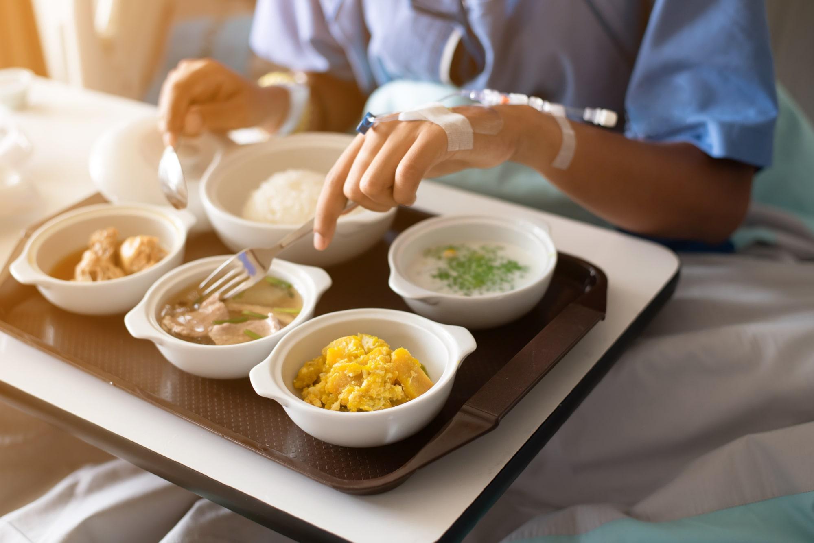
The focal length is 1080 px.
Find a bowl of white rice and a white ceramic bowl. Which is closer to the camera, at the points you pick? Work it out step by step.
Bowl of white rice: pixel (285, 199), depth ≈ 85.5 cm
White ceramic bowl: pixel (368, 423), depth ≈ 63.1 cm
Comparison: 63.1 < 85.5
Closer to the camera: white ceramic bowl
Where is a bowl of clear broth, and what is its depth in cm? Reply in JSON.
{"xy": [224, 320], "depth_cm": 73.9}
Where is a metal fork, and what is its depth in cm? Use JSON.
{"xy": [250, 265], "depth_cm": 76.7}
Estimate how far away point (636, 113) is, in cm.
90.2
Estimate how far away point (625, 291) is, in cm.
81.1
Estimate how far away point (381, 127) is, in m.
0.74
